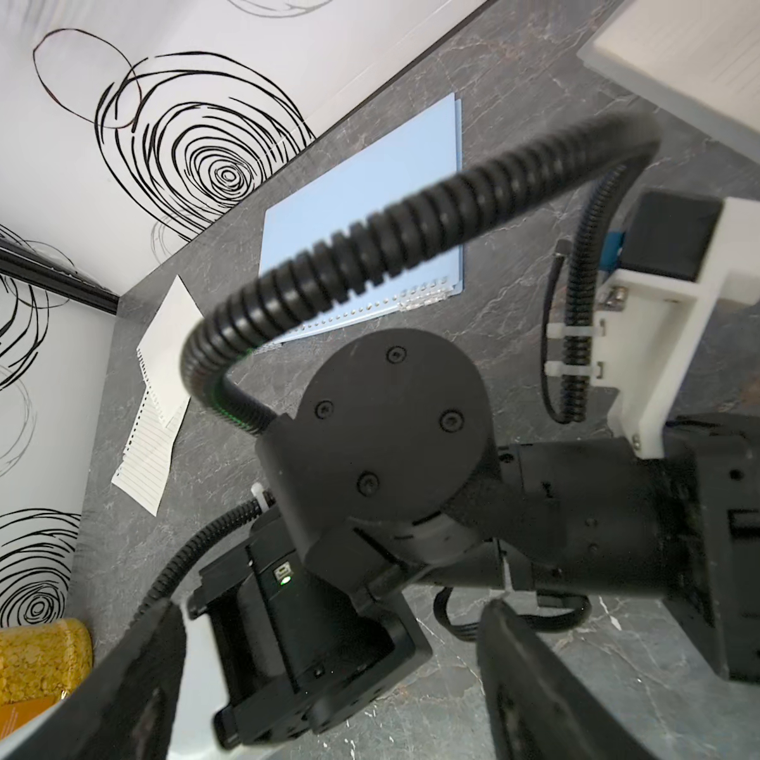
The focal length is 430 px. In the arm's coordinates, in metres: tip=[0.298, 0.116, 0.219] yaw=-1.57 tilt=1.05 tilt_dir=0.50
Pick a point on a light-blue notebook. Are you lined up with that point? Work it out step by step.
Light-blue notebook: at (413, 156)
Spot straight below the gripper: (568, 593)
Gap right in the picture ≈ -0.063 m
Gap up in the picture ≈ 0.349 m
Picture right, in the arm's axes = (cos(yaw), sin(yaw)) = (cos(-1.57), sin(-1.57)) = (0.001, -1.000)
Picture up, in the arm's axes = (-sin(yaw), cos(yaw)) = (1.000, 0.001)
Move = gap right · picture right + gap up · picture up = -0.063 · (0.001, -1.000) + 0.349 · (1.000, 0.001) = (0.349, 0.063) m
New position = tip + move = (0.298, 0.116) + (0.349, 0.063) = (0.647, 0.179) m
Length of the move = √(0.349² + 0.063²) = 0.355 m
Lined up (within 0.02 m)? 0.355 ≥ 0.02, so no
